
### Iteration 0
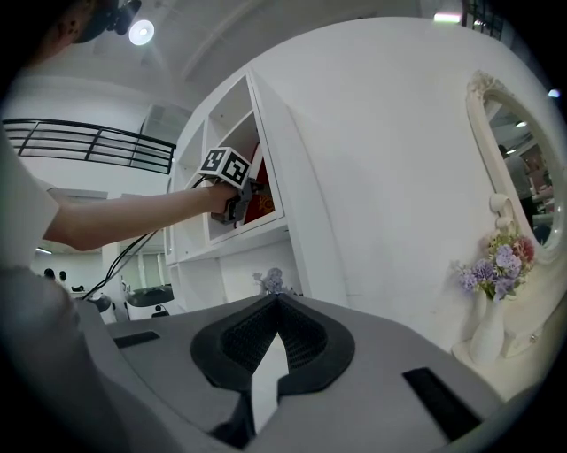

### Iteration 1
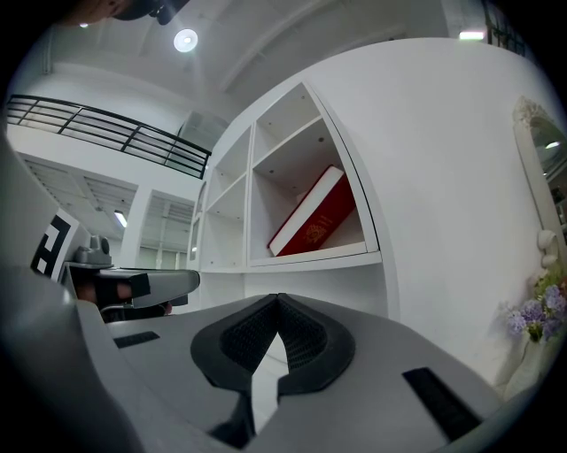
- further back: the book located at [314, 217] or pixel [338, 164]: pixel [338, 164]
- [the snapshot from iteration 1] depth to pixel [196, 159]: 2.418 m
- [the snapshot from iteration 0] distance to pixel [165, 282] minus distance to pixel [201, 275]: 3.158 m
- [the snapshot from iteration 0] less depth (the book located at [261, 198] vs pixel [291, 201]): pixel [291, 201]
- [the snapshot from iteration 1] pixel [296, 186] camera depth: 0.514 m
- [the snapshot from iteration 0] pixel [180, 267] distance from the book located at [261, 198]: 0.596 m
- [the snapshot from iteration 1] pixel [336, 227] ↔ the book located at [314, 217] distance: 0.152 m
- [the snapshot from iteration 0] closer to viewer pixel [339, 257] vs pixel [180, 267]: pixel [339, 257]
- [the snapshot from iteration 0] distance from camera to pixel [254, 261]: 0.592 m
